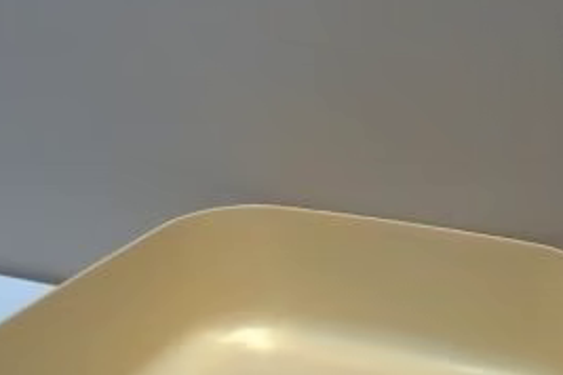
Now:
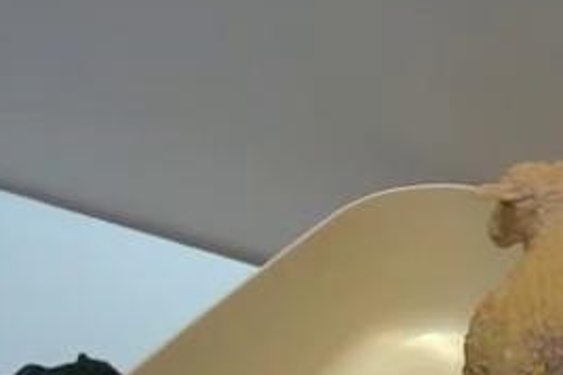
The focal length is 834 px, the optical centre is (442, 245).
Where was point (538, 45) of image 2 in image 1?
[320, 91]
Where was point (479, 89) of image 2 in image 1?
[278, 127]
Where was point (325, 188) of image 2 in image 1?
[157, 218]
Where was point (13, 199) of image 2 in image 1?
out of view
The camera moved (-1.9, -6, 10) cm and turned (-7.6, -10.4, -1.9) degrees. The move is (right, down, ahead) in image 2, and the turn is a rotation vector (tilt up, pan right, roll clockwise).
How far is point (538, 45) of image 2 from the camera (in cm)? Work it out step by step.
In image 1: (320, 91)
Lens distortion: small
Corrected for the turn = (320, 91) rotated by (7.6, 10.4, 1.9) degrees = (478, -27)
Shift in y = -27 - 45 = -72 px
Pixels from centre = -27 - 245 = -272 px
Depth = (focal length * move down - pixels from centre * move ahead) / shift = (834 * (-6) - (-272) * 10) / (-72) = (-5004 - (-2720)) / (-72) = -2284 / (-72) = 31.7 cm
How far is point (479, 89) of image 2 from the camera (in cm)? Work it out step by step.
In image 1: (278, 127)
Lens distortion: small
Corrected for the turn = (278, 127) rotated by (7.6, 10.4, 1.9) degrees = (435, 11)
Shift in y = 11 - 89 = -78 px
Pixels from centre = 11 - 245 = -234 px
Depth = (focal length * move down - pixels from centre * move ahead) / shift = (834 * (-6) - (-234) * 10) / (-78) = (-5004 - (-2340)) / (-78) = -2664 / (-78) = 34.2 cm
